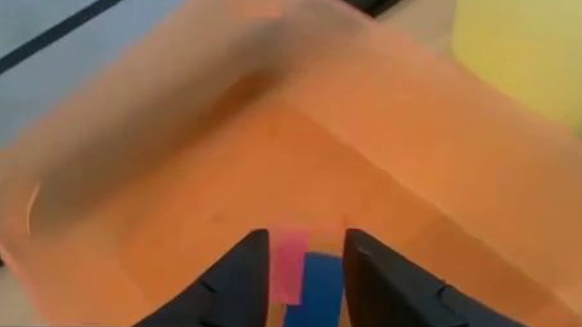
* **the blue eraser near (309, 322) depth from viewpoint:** 16 cm
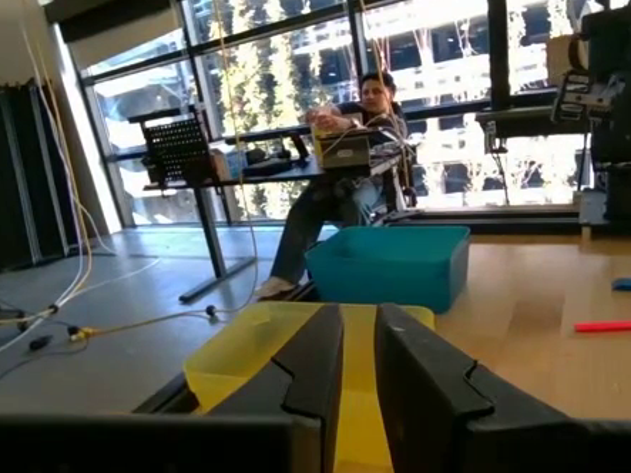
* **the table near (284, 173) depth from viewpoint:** 252 cm
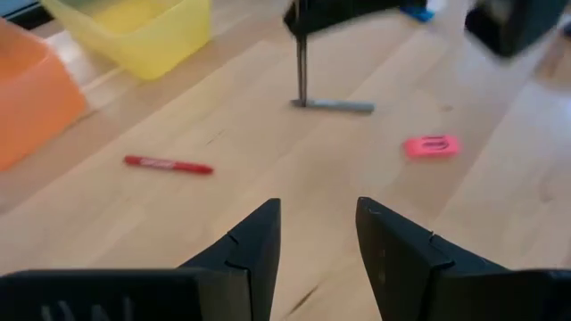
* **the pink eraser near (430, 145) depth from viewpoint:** 29 cm
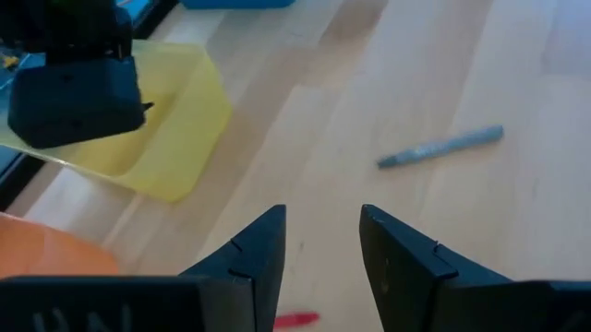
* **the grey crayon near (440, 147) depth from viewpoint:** 22 cm
